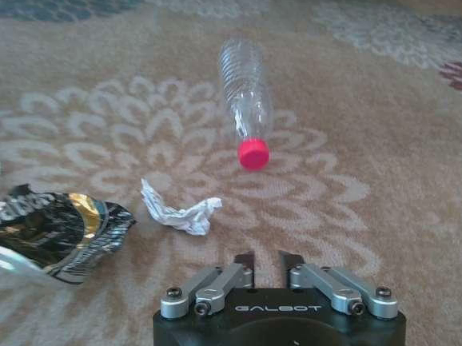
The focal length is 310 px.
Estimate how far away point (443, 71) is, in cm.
63.1
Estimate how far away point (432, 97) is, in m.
0.538
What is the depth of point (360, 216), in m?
0.323
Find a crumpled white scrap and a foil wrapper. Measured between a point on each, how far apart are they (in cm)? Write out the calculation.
Crumpled white scrap: at (180, 213), depth ≈ 27.8 cm
Foil wrapper: at (56, 230), depth ≈ 22.9 cm
Offset across the image ≈ 8.1 cm
Depth offset = 27.8 - 22.9 = 4.9 cm
Straight-line distance = √(offset across the image² + depth offset²) = √(8.1² + 4.9²) = 9.5 cm
